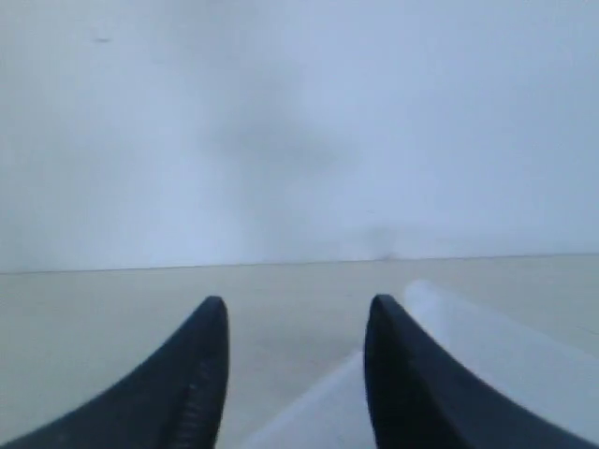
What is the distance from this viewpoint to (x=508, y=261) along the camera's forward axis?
18.76 inches

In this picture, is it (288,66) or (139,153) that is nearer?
(288,66)

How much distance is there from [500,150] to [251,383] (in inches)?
16.23

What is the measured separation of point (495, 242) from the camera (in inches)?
19.43

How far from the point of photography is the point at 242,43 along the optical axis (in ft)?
1.556

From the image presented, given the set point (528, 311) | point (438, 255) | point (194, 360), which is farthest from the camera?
point (438, 255)

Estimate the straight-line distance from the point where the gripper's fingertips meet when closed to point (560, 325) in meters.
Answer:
0.342

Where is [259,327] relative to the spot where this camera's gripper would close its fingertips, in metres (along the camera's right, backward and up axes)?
(-0.040, -0.365, -0.097)

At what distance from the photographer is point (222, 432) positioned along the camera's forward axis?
6.3cm

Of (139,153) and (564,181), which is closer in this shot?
(564,181)

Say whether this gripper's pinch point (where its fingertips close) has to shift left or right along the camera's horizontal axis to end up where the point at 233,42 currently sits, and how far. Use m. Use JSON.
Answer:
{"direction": "left", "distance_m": 0.066}

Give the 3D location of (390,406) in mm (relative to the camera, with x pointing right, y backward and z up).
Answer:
(14, -71, -31)

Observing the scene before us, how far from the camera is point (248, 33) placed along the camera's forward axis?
46.7cm

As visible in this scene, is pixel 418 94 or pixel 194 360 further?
pixel 418 94

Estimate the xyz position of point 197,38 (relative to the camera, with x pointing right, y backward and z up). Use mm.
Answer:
(-105, -488, 175)

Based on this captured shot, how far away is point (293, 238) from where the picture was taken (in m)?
0.576

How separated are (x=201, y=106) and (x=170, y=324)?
9.98 inches

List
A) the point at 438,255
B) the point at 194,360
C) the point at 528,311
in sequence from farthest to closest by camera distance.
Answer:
the point at 438,255, the point at 528,311, the point at 194,360

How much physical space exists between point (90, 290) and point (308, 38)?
1.567 feet

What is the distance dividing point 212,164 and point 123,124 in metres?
0.124

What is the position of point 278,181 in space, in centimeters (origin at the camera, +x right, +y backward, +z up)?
(-2.3, -54.3, 2.7)

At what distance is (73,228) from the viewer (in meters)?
0.692

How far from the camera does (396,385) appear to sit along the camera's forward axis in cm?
7.7

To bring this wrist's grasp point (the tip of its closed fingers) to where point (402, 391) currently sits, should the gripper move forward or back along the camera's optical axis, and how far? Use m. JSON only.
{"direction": "back", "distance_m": 0.044}

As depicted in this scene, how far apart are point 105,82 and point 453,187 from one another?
417 mm

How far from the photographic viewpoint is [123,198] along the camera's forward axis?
0.633 meters

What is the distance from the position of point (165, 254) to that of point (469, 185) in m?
0.419
